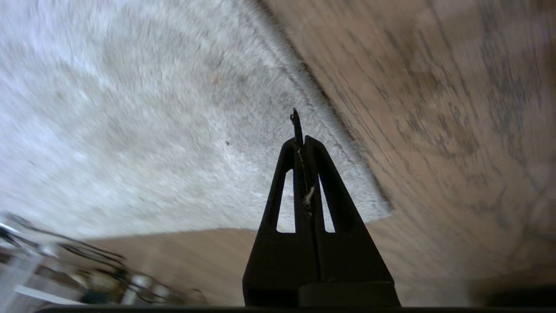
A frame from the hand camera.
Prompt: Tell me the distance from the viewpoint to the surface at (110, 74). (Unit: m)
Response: 0.27 metres

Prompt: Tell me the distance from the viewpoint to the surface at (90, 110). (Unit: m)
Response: 0.31 metres

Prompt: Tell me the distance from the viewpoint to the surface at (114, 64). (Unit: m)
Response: 0.25 metres

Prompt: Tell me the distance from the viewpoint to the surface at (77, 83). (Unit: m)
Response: 0.28 metres

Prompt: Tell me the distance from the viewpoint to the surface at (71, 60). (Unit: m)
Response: 0.26 metres

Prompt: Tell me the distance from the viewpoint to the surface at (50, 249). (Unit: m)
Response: 1.00 metres

